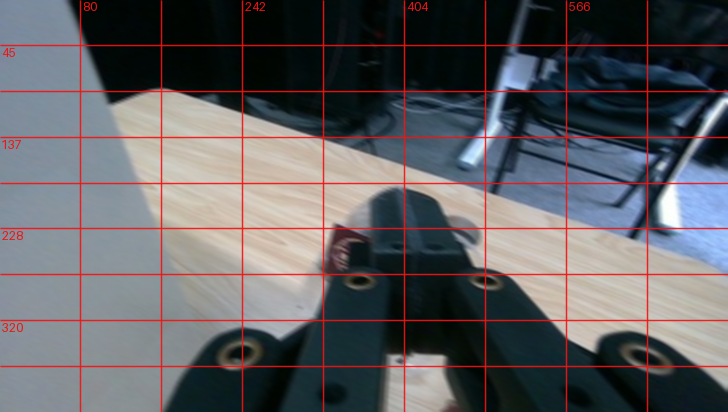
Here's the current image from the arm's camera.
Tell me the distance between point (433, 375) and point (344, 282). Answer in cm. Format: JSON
{"estimate_cm": 22.7}
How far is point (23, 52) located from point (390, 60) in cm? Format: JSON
{"estimate_cm": 161.9}
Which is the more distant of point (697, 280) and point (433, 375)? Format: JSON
{"estimate": "point (697, 280)"}
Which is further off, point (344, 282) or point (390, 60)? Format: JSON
{"estimate": "point (390, 60)"}
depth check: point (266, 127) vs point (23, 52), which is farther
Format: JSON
{"estimate": "point (266, 127)"}
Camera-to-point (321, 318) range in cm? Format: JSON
{"estimate_cm": 6.3}
